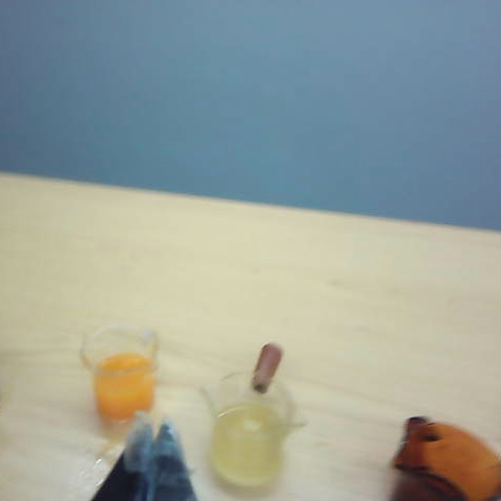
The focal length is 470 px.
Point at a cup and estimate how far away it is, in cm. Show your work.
Position in the image: (118, 354)
Opposite edges: (92, 373), (153, 373)
Span in pixels = 153 − 92 = 61 px
True span ≈ 5.0 cm
Depth = focal length × true span / span in pixels = 470 × 5.0 / 61 = 38.5 cm
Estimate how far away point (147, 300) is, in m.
0.531
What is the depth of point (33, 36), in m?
1.210
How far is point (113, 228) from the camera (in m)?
0.678
